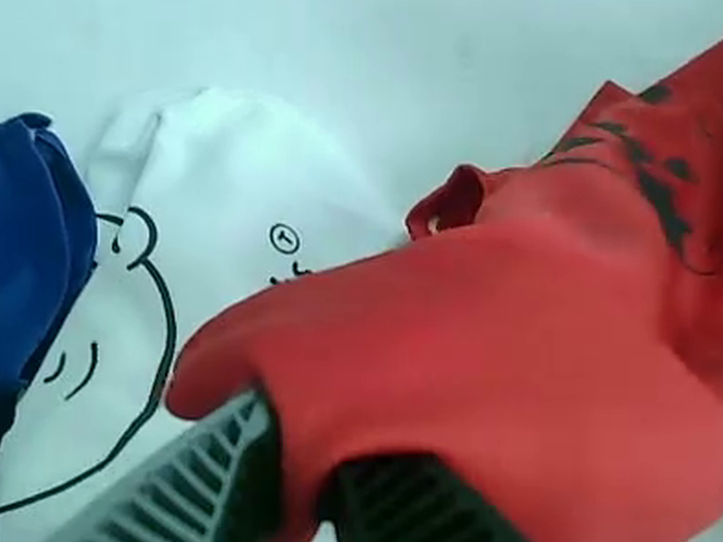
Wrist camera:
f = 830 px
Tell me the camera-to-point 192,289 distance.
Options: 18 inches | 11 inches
11 inches
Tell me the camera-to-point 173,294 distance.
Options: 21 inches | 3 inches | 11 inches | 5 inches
11 inches
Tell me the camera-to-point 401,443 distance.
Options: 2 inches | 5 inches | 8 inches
5 inches
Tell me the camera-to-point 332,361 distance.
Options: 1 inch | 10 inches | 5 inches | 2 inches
5 inches
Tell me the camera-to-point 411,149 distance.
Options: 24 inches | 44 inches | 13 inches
13 inches
